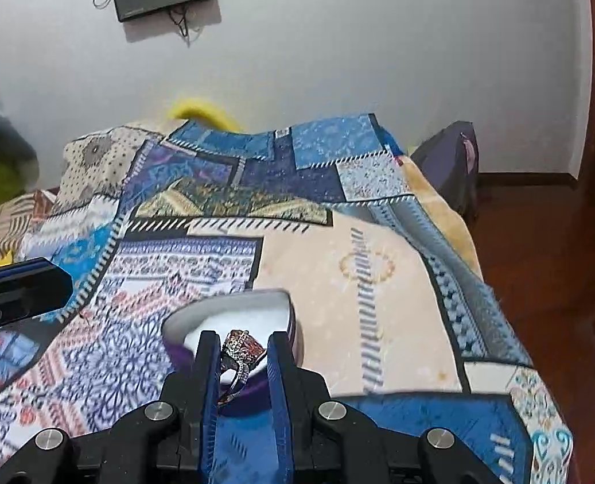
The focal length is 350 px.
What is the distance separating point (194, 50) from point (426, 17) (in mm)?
1007

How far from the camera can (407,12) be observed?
1.230 metres

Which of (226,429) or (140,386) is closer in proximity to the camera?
(226,429)

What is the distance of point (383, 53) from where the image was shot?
4.379ft

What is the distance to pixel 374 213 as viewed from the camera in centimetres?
56.7

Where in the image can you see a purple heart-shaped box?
(232, 321)

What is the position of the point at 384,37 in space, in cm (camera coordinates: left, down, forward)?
(-39.9, -85.5, 129.5)

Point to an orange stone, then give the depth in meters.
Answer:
(242,353), 0.126 meters

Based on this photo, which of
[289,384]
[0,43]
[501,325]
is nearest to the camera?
[289,384]

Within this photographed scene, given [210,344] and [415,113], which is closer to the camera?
[210,344]

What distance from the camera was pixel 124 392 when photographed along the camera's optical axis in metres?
0.223

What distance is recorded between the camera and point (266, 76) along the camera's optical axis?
54.33 inches

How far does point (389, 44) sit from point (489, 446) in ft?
4.987

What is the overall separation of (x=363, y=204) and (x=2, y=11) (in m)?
1.894

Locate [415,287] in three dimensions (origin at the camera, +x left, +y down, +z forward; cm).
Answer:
(-10.7, 3.9, 30.5)

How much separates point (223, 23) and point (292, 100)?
0.444 metres

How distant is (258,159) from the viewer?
80.0cm

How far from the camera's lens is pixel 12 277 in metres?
0.105

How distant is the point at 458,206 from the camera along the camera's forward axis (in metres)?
1.347
